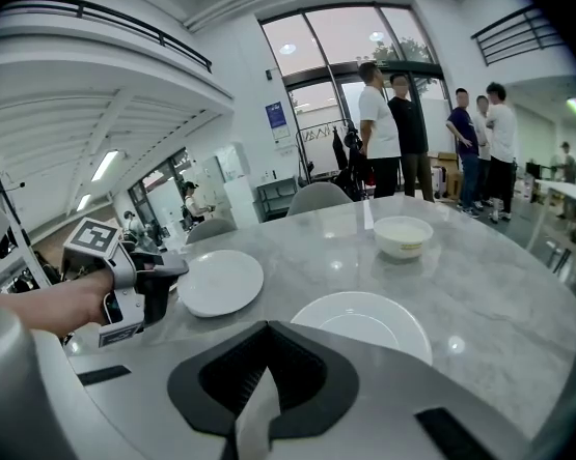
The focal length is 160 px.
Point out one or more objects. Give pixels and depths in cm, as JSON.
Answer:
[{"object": "small white bowl", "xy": [403, 234], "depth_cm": 24.2}]

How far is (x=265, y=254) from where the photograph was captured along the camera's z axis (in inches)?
14.58

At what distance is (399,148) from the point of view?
1.193 meters

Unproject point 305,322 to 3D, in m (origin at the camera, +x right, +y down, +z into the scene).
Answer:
(0.023, 0.110, 0.168)

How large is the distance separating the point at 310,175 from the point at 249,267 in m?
3.031

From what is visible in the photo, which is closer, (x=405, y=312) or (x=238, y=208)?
(x=405, y=312)

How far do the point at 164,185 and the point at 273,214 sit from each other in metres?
3.320

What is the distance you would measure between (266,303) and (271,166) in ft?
10.008

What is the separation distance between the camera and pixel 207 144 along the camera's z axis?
2894 mm

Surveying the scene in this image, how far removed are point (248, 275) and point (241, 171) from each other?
286.0cm

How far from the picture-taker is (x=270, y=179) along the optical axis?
3.023m

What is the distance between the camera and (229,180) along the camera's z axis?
283.4 centimetres

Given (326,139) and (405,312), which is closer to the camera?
(405,312)

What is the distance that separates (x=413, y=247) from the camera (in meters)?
0.202

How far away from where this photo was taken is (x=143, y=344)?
0.159 meters

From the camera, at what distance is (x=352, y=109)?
8.629ft

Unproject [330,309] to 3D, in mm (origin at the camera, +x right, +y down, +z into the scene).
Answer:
(55, 98, 180)

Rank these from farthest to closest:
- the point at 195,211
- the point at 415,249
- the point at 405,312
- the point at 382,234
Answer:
the point at 195,211 → the point at 382,234 → the point at 415,249 → the point at 405,312
